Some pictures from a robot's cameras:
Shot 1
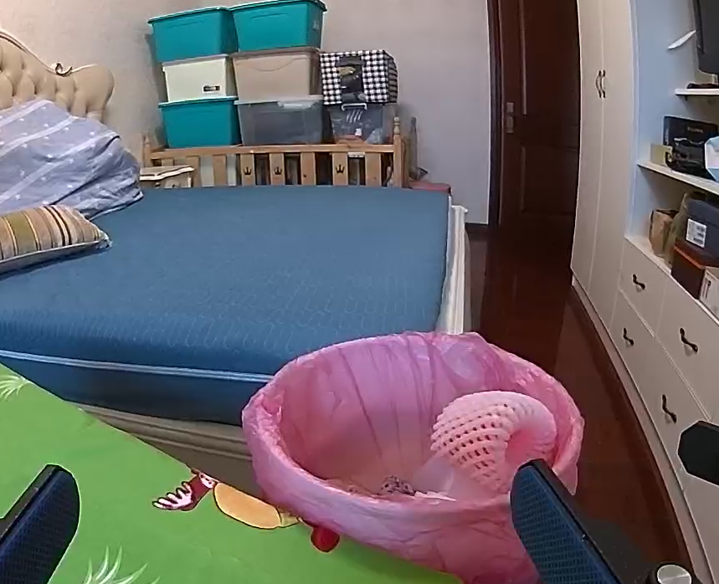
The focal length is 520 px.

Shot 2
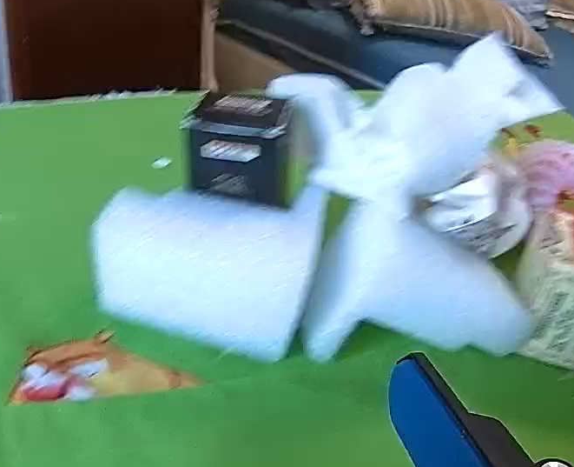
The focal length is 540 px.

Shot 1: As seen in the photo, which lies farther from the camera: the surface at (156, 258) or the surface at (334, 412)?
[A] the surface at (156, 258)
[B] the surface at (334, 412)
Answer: [A] the surface at (156, 258)
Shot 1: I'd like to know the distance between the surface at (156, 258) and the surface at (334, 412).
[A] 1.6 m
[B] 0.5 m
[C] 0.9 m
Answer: [C] 0.9 m
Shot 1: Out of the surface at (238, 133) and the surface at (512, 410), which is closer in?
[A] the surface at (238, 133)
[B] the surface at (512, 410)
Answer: [B] the surface at (512, 410)
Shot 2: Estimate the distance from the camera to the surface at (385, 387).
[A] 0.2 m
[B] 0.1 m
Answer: [A] 0.2 m
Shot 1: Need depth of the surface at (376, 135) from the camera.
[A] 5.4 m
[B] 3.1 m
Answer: [B] 3.1 m
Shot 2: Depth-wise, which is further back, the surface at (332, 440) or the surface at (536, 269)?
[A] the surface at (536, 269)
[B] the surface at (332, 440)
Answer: [A] the surface at (536, 269)
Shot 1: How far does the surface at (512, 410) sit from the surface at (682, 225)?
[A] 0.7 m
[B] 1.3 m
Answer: [B] 1.3 m
